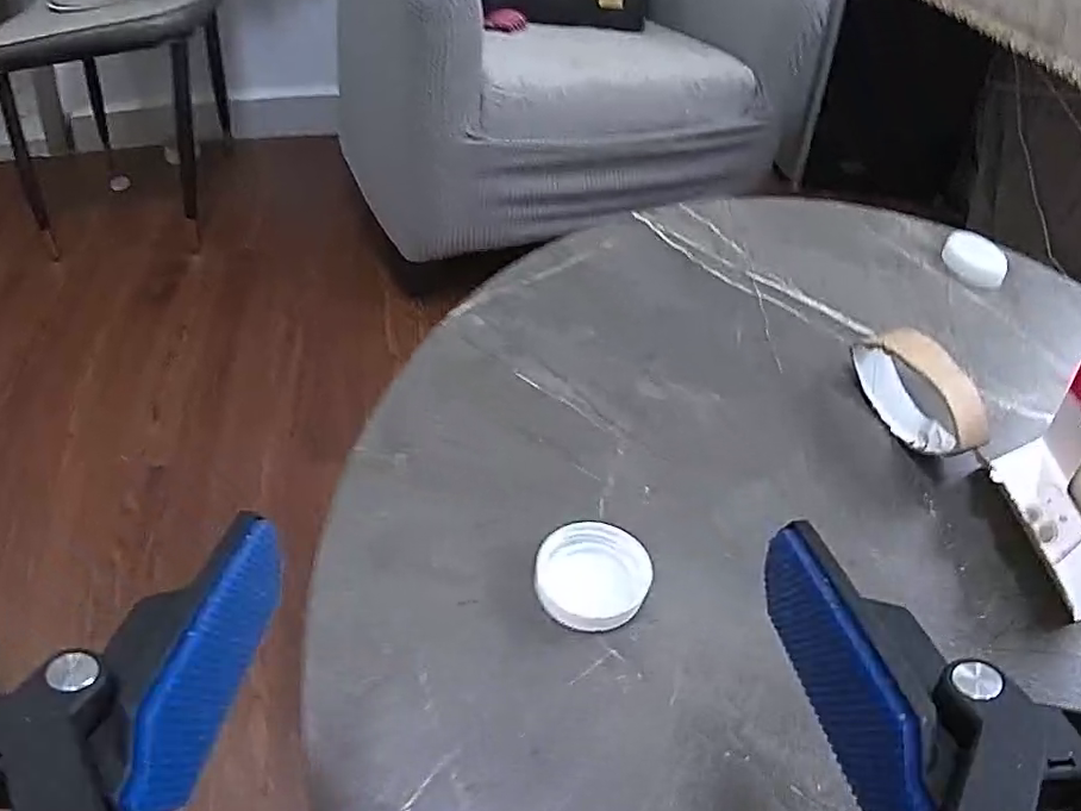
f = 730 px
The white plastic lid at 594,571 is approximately 0.032 m in width.
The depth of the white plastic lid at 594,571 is 0.189 m.
